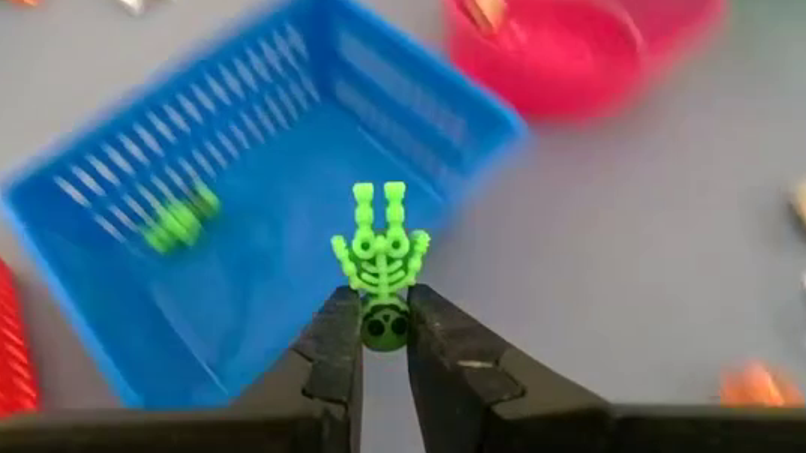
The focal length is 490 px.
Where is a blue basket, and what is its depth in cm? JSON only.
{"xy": [314, 107], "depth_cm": 24.4}
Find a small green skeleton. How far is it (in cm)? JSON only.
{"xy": [381, 261], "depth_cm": 10.0}
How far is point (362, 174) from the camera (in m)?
0.23
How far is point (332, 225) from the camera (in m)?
0.21
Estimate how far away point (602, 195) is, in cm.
21.4
